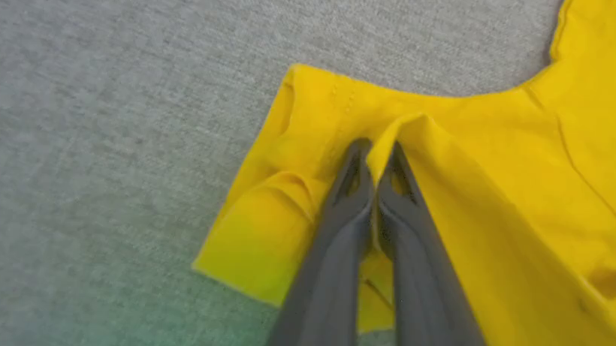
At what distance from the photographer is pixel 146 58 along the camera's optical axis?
98 millimetres

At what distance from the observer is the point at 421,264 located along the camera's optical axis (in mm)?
67

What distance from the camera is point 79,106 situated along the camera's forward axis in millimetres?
96

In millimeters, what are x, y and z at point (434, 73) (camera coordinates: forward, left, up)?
(103, -37, 29)

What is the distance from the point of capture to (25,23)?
0.317 feet

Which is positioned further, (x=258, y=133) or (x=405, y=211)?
(x=258, y=133)

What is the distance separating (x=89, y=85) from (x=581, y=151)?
0.455 ft

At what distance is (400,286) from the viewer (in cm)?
6.7

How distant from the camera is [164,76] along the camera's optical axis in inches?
3.85

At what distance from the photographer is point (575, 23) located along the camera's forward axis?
106mm

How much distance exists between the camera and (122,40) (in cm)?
9.8

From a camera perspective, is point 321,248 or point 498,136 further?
point 498,136

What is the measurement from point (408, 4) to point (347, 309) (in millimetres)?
88

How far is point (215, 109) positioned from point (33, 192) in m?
0.045

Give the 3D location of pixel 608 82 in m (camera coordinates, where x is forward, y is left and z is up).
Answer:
(0.105, -0.099, 0.029)

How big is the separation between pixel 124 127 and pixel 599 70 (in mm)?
142

